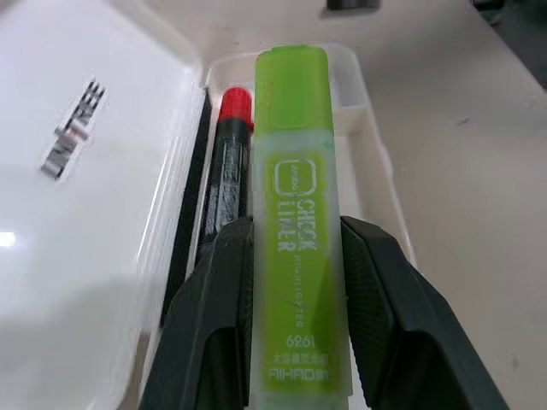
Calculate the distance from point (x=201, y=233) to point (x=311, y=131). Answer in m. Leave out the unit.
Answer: 0.070
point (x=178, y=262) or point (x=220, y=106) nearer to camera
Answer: point (x=178, y=262)
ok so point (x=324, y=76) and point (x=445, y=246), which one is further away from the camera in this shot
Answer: point (x=445, y=246)
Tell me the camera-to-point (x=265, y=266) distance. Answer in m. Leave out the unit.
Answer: 0.085
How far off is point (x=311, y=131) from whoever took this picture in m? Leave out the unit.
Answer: 0.095
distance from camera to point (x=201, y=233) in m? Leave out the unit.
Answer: 0.141
